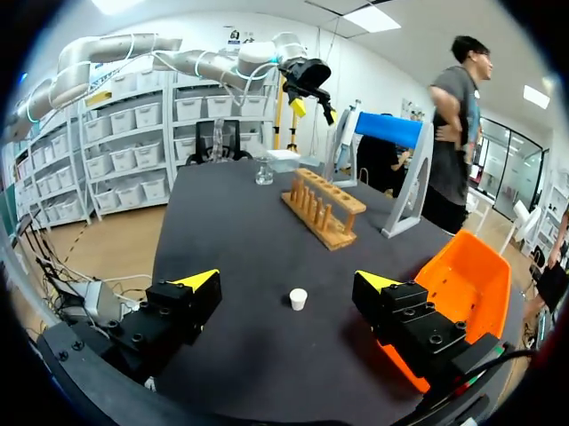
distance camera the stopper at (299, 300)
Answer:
~213 mm
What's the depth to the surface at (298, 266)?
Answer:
~301 mm
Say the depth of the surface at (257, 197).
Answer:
~526 mm
